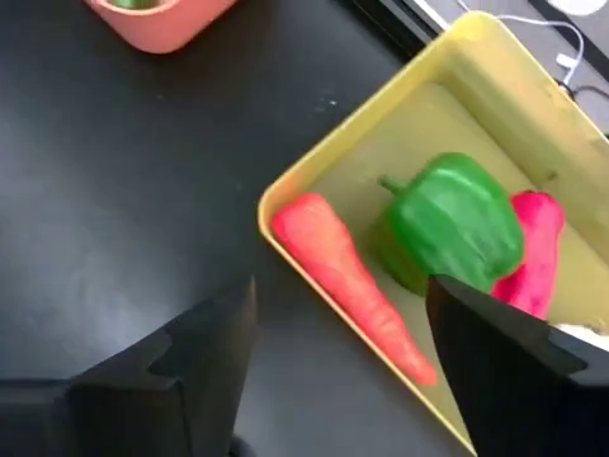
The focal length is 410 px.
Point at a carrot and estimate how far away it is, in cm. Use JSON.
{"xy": [347, 279], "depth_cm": 23.6}
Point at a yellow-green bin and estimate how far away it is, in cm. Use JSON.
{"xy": [487, 39], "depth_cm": 24.5}
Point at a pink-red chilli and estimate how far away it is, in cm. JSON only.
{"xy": [534, 260], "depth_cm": 25.5}
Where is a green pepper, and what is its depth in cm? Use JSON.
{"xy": [454, 229], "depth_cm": 21.3}
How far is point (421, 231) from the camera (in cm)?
21.5
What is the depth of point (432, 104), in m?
0.295
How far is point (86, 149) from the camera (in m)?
0.255
